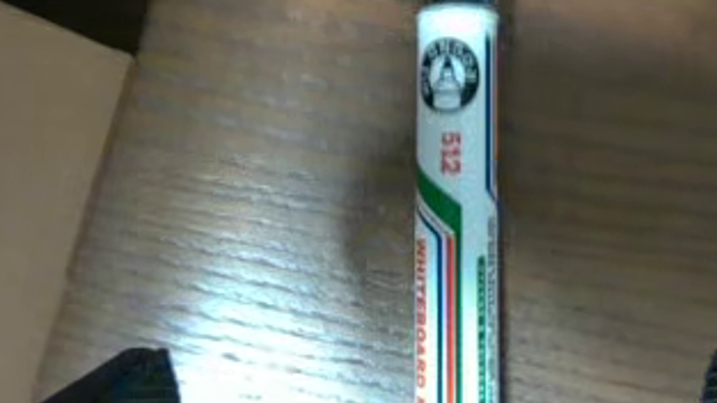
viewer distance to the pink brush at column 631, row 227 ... not visible
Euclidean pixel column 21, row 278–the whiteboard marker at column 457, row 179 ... 8 centimeters
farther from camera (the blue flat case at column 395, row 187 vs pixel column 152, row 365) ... not in view
